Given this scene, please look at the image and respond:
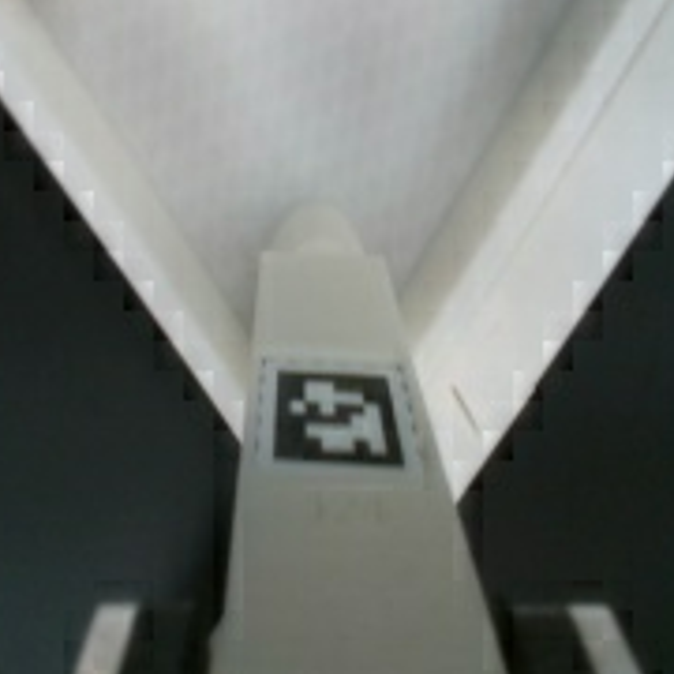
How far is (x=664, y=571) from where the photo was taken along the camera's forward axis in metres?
0.218

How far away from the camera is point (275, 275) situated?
14.1 centimetres

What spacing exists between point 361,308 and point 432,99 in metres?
0.062

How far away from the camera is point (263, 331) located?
122 mm

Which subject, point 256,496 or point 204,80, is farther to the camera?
point 204,80

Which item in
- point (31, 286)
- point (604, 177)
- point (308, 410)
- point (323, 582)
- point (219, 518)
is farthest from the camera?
point (219, 518)

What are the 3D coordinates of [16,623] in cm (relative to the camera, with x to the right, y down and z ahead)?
(-10.9, 5.5, 19.8)

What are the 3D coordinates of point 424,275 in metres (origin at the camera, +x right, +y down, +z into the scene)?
(0.027, -0.011, 0.180)

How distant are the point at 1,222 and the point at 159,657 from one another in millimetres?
127

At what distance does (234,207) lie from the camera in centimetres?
17.6

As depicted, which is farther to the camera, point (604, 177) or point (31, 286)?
point (31, 286)

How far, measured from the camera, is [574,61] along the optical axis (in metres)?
0.160

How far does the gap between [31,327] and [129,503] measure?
4.4 cm

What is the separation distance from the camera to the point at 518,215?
15.8cm

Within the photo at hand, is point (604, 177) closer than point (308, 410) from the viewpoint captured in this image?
No

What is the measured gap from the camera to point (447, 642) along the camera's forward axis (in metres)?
0.073

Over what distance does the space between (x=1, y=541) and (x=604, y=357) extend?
201 millimetres

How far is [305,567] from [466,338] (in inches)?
3.65

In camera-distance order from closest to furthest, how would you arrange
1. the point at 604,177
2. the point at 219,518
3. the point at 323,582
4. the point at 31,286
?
the point at 323,582, the point at 604,177, the point at 31,286, the point at 219,518

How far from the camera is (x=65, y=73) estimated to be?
0.158m

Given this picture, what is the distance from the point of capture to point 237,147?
0.173 metres

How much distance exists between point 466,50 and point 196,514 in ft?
0.389

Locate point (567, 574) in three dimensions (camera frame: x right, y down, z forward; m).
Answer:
(0.081, 0.047, 0.215)
